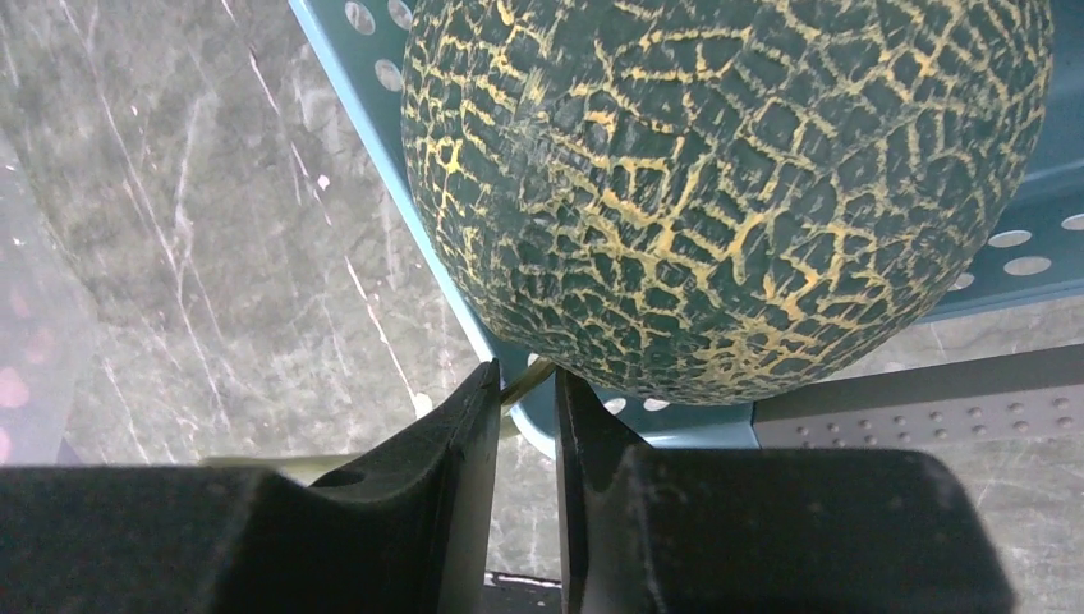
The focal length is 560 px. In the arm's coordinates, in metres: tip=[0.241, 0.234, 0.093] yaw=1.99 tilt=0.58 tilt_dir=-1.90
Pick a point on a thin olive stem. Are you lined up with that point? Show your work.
Thin olive stem: at (527, 381)
Spot straight below the gripper: (530, 374)
Offset right in the picture ≈ 0.002 m
Offset up in the picture ≈ 0.002 m
Picture right, in the arm's axes = (cos(yaw), sin(yaw)) = (cos(1.99), sin(1.99)) = (-0.407, 0.913)
Picture up, in the arm's axes = (-sin(yaw), cos(yaw)) = (-0.913, -0.407)
Move = offset right × picture right + offset up × picture up = 0.002 × (-0.407, 0.913) + 0.002 × (-0.913, -0.407) = (-0.003, 0.001) m
New position = tip + move = (0.241, 0.234) + (-0.003, 0.001) = (0.238, 0.235) m
Length of the move = √((-0.003)² + 0.001²) = 0.003 m
Lined up (within 0.02 m)? 0.003 < 0.02, so yes
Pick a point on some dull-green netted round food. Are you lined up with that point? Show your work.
Dull-green netted round food: at (729, 192)
Spot straight below the gripper: (530, 374)
Offset right in the picture ≈ 0.049 m
Offset up in the picture ≈ 0.066 m
Picture right, in the arm's axes = (cos(yaw), sin(yaw)) = (cos(1.99), sin(1.99)) = (-0.407, 0.913)
Picture up, in the arm's axes = (-sin(yaw), cos(yaw)) = (-0.913, -0.407)
Move = offset right × picture right + offset up × picture up = 0.049 × (-0.407, 0.913) + 0.066 × (-0.913, -0.407) = (-0.080, 0.018) m
New position = tip + move = (0.241, 0.234) + (-0.080, 0.018) = (0.161, 0.252) m
Length of the move = √((-0.080)² + 0.018²) = 0.082 m
Lined up (within 0.02 m)? 0.082 ≥ 0.02, so no
